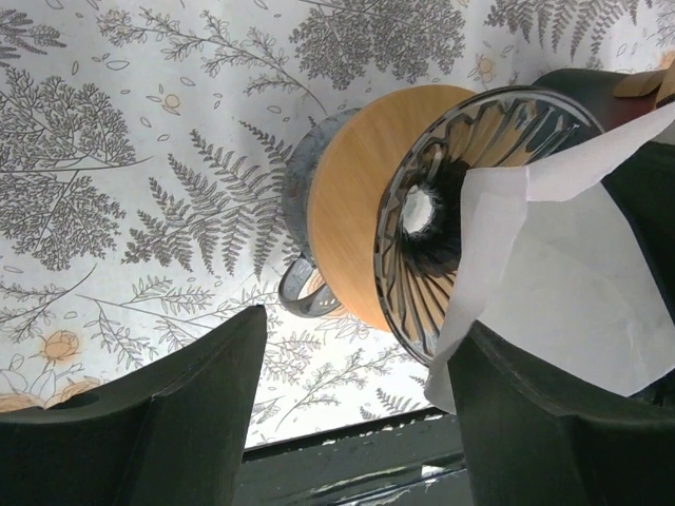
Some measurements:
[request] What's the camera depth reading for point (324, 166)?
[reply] around 193 millimetres
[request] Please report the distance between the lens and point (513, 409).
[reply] around 83 millimetres
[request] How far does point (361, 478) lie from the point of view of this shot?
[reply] around 372 millimetres
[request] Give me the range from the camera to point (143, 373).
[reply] around 92 millimetres
